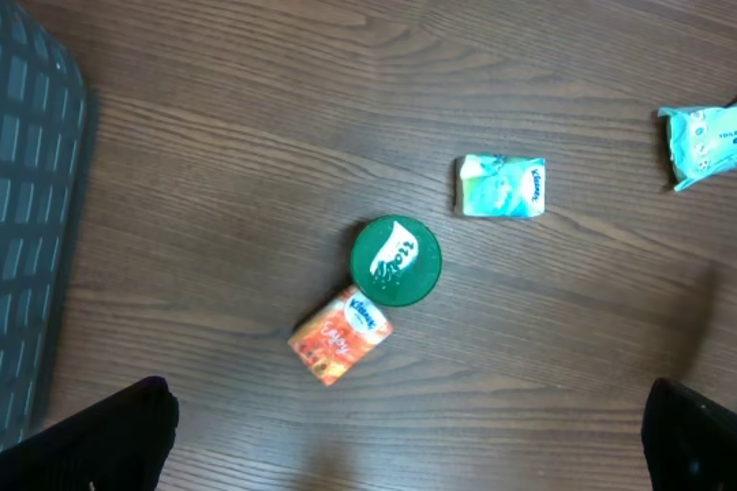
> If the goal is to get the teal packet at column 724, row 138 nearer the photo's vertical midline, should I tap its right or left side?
right
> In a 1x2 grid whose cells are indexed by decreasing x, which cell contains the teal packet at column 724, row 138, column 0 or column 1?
column 0
